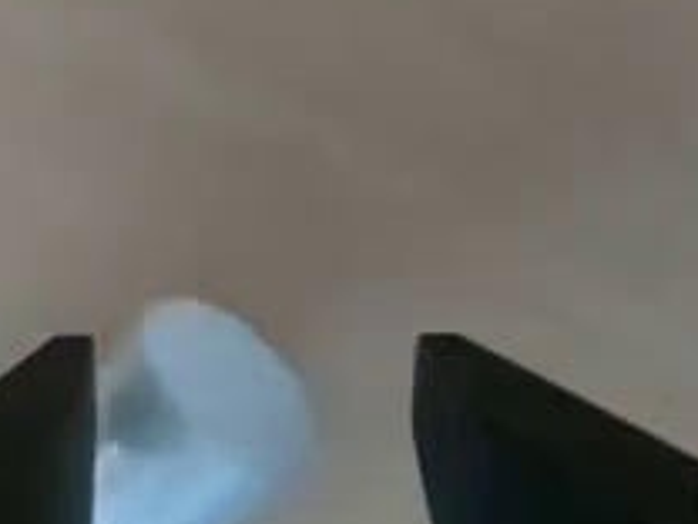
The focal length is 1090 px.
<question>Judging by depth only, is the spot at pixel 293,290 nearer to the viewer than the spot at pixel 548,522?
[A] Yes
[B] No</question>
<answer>[B] No</answer>
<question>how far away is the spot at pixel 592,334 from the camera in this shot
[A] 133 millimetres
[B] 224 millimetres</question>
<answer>[A] 133 millimetres</answer>
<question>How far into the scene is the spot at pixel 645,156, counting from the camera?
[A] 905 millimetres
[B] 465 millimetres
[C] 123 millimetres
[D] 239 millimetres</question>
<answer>[C] 123 millimetres</answer>
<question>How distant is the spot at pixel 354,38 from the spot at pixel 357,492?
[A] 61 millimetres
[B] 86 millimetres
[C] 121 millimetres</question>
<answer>[A] 61 millimetres</answer>
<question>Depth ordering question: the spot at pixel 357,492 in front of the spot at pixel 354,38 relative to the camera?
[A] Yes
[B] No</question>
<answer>[B] No</answer>
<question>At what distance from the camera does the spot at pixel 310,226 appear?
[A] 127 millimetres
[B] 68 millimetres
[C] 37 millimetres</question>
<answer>[A] 127 millimetres</answer>
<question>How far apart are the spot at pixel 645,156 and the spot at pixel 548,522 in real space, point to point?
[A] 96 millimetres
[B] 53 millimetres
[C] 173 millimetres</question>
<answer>[B] 53 millimetres</answer>
